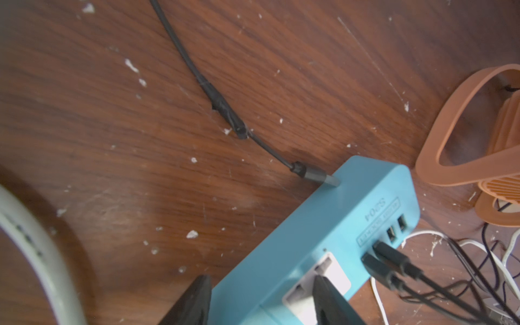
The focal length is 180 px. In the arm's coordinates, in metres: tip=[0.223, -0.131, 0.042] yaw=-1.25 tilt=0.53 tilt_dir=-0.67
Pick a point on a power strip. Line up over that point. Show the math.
Power strip: pixel (363, 211)
Spot straight below the gripper: (259, 272)
Error right in the image: about 0.054 m
Error up in the image: about 0.027 m
Image right, in the arm's axes = (cos(yaw), sin(yaw)) = (cos(-1.25), sin(-1.25)) = (0.315, -0.949)
Image up, in the arm's axes = (-sin(yaw), cos(yaw)) = (0.949, 0.315)
Move = error right * image right + error up * image up = 0.054 * (0.315, -0.949) + 0.027 * (0.949, 0.315) = (0.043, -0.043) m
New position = tip + move = (0.223, -0.131) + (0.043, -0.043) = (0.266, -0.174) m
Length of the move = sqrt(0.043^2 + (-0.043)^2) = 0.061 m
Already lined up (within 0.02 m)? 0.061 >= 0.02, so no
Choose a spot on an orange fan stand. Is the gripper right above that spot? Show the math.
Orange fan stand: pixel (439, 175)
Spot straight below the gripper: (259, 272)
Error right in the image: about 0.144 m
Error up in the image: about 0.037 m
Image right, in the arm's axes = (cos(yaw), sin(yaw)) = (cos(-1.25), sin(-1.25)) = (0.315, -0.949)
Image up, in the arm's axes = (-sin(yaw), cos(yaw)) = (0.949, 0.315)
Move = error right * image right + error up * image up = 0.144 * (0.315, -0.949) + 0.037 * (0.949, 0.315) = (0.080, -0.125) m
New position = tip + move = (0.223, -0.131) + (0.080, -0.125) = (0.303, -0.256) m
Length of the move = sqrt(0.080^2 + (-0.125)^2) = 0.148 m
Lined up (within 0.02 m)? 0.148 >= 0.02, so no
